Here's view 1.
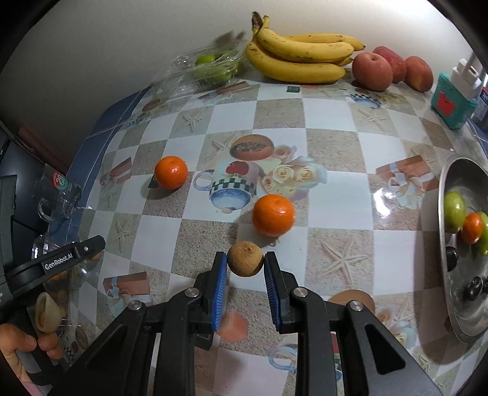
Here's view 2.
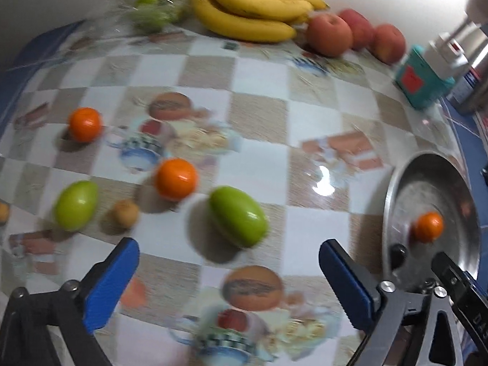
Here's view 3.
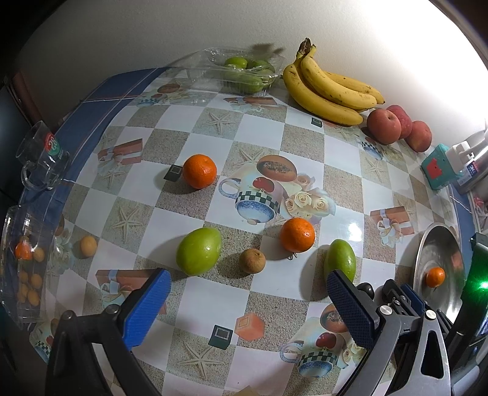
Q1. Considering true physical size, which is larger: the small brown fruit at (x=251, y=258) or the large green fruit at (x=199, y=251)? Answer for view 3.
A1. The large green fruit

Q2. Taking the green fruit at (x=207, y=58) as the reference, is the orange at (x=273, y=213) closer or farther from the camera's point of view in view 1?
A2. Closer

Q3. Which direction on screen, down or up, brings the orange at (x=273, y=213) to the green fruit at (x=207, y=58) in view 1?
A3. Up

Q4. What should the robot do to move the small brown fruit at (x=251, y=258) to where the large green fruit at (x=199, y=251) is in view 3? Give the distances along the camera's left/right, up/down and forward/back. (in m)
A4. Left by 0.046m, up by 0.009m and back by 0.012m

